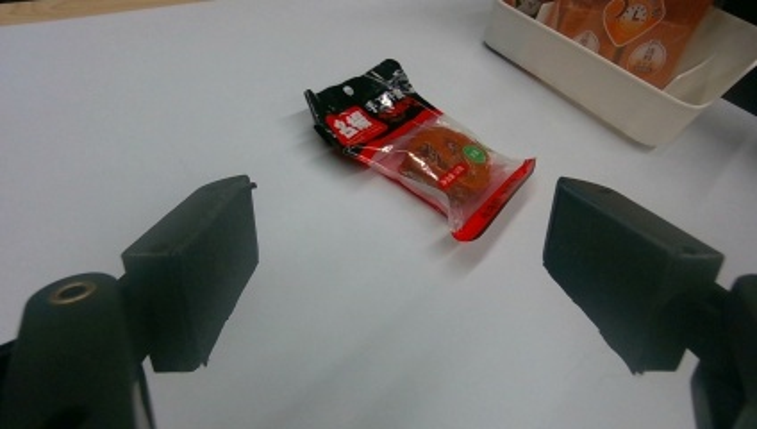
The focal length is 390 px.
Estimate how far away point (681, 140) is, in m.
0.388
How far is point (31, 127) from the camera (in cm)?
22.7
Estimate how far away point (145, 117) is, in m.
0.253
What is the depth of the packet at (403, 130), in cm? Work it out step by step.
Actual span: about 14.9 cm
Endpoints: (341, 83), (502, 204)
Span in pixels = sqrt((502 - 341)^2 + (204 - 83)^2) = 201 px
Distance = focal length * actual span / span in pixels = 390 * 14.9 / 201 = 28.9 cm
